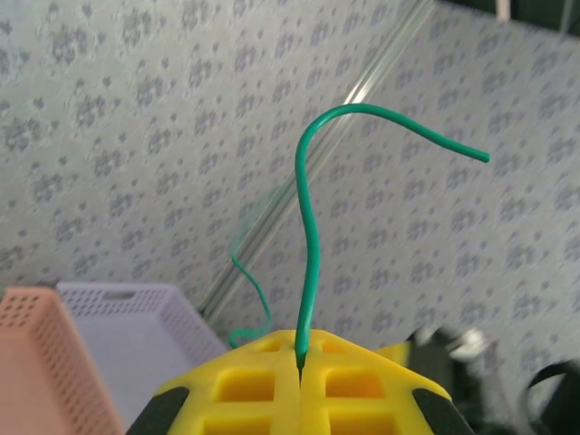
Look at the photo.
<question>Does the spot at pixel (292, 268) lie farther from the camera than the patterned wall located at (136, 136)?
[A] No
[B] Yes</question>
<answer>B</answer>
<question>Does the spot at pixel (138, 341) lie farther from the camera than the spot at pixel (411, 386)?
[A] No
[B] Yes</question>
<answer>B</answer>
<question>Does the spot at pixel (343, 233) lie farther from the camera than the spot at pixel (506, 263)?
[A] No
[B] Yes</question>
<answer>B</answer>
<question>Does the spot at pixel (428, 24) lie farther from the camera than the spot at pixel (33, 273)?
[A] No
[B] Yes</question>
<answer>B</answer>
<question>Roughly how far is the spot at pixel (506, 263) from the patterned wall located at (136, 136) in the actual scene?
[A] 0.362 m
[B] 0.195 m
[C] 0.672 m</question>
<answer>C</answer>
